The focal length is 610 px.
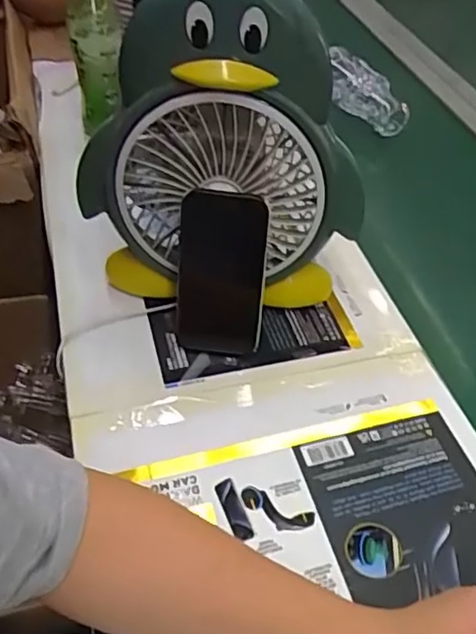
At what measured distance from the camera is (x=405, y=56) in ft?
3.694

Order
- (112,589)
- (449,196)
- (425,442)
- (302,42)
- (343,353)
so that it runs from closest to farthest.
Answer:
(112,589)
(302,42)
(425,442)
(343,353)
(449,196)

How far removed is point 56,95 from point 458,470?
2.640 feet

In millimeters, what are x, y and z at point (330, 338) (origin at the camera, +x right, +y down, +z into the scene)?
(94, 21, 608)

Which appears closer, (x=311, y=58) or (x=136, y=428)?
(x=311, y=58)

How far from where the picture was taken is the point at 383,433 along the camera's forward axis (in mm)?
519

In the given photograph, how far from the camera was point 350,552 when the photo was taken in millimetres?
445

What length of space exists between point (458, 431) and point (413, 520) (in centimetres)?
10.3

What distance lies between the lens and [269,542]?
0.449 m

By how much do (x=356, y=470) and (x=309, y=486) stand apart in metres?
0.043

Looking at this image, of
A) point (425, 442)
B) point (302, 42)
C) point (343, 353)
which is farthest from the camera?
point (343, 353)

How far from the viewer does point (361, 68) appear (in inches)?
36.30

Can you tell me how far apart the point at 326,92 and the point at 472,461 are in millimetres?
333

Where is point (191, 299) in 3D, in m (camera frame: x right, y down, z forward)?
(-0.059, -0.023, 0.792)

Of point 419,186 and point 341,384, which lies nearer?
point 341,384

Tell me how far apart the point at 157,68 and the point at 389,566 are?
423 mm

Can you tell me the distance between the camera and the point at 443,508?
46.9cm

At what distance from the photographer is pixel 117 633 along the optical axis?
1.259 ft

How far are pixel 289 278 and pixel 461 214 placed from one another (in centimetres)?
38.8

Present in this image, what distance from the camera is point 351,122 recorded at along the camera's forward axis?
94.9cm

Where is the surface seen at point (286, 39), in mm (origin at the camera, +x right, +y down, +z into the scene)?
(37, -212, 463)

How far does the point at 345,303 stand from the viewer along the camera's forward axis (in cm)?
63.5
